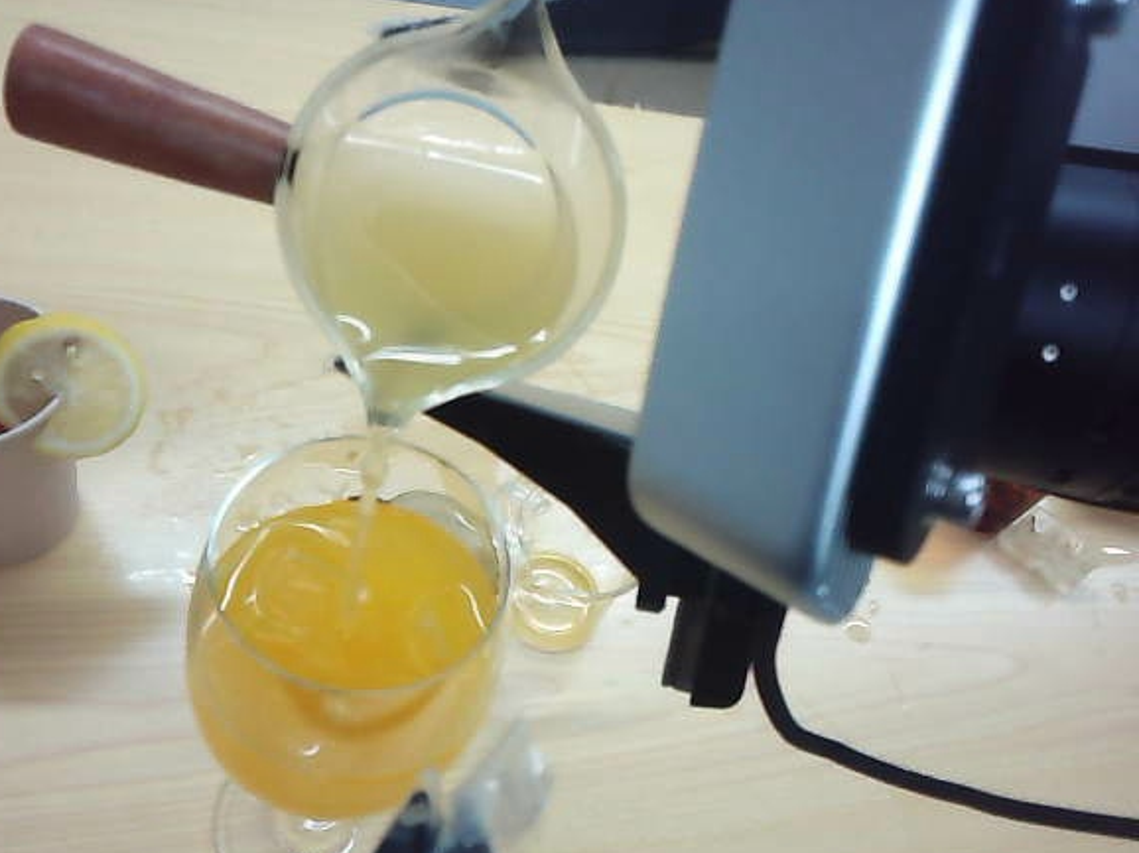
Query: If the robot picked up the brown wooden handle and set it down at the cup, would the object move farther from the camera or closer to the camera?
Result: farther
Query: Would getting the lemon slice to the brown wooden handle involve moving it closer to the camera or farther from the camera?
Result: closer
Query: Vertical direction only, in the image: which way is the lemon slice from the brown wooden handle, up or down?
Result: down
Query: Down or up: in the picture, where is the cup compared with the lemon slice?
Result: down
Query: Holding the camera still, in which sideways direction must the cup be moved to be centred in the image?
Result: right
